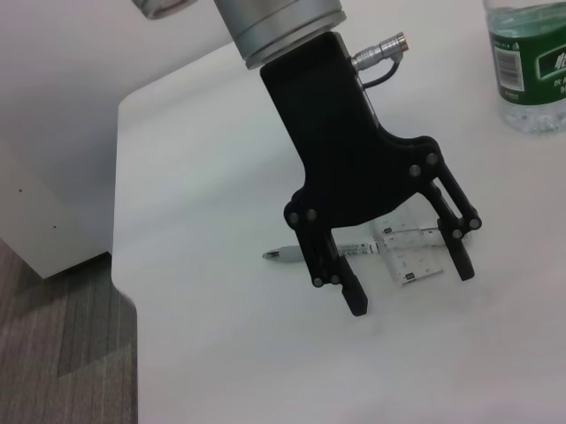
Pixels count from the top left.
Distance from camera: which is greater, point <147, 36> or point <179, 373>?
A. point <179, 373>
B. point <147, 36>
-> B.
Distance from camera: which is greater, point <65, 34> or point <399, 249>?
A. point <399, 249>
B. point <65, 34>
-> B.
Distance from camera: which is greater, point <151, 220> or point <84, 207>?
A. point <84, 207>
B. point <151, 220>
-> A.
Report the depth value at point <132, 204>.
A. 117.5 centimetres
B. 54.6 centimetres
-> B.
